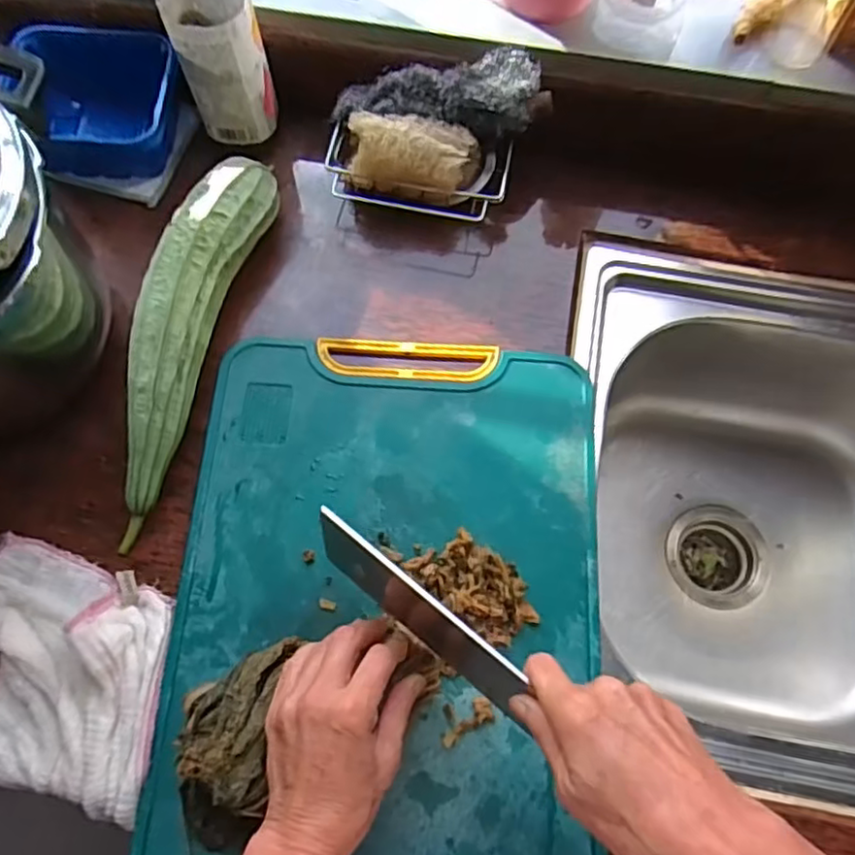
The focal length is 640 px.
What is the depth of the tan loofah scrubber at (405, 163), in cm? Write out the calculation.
Edges: (346, 126), (481, 153)
Actual span ≈ 11.4 cm
Apparent span = sqrt((481 - 346)^2 + (153 - 126)^2) = 138 px
Distance = focal length * actual span / apparent span = 640 * 11.4 / 138 = 52.9 cm
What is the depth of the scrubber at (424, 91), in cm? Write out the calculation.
Edges: (331, 120), (541, 80)
Actual span ≈ 17.4 cm
Apparent span = sqrt((541 - 331)^2 + (120 - 80)^2) = 214 px
Distance = focal length * actual span / apparent span = 640 * 17.4 / 214 = 52.0 cm
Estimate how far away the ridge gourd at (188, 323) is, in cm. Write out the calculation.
Edges: (276, 178), (119, 551)
Actual span ≈ 31.1 cm
Apparent span = sqrt((276 - 119)^2 + (551 - 178)^2) = 405 px
Distance = focal length * actual span / apparent span = 640 * 31.1 / 405 = 49.1 cm
